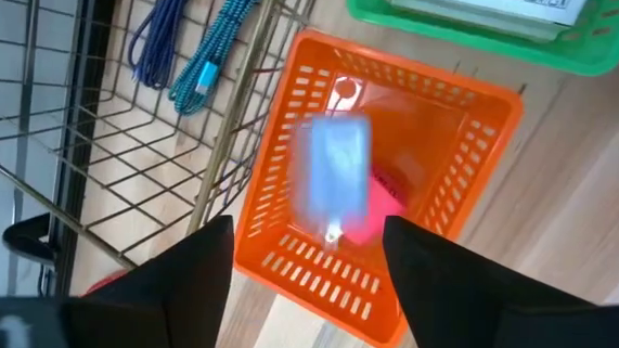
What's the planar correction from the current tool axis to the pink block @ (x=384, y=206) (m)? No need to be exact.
right: 0.06 and down: 0.04
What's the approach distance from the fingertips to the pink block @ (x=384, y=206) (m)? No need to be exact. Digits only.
0.11
